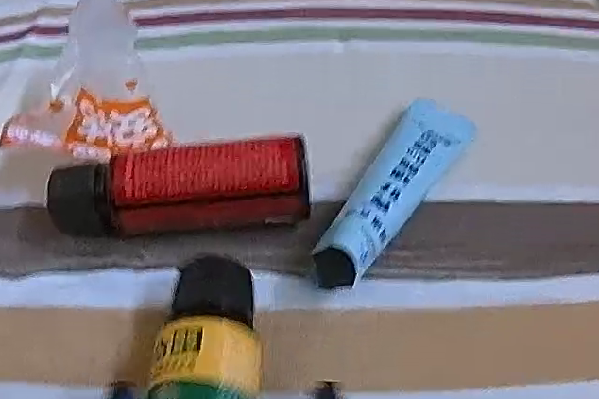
**Question:** Measuring how far the light blue tube is from the red bottle located at 196,195, with the tape's end hooked on the red bottle located at 196,195, which way does the tape run across the photo: right or left? Format: JSON
**Answer:** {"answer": "right"}

**Question:** Once the picture is given a quarter turn to the right, is the light blue tube positioned lower or higher than the red bottle located at 196,195? Format: JSON
**Answer:** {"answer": "lower"}

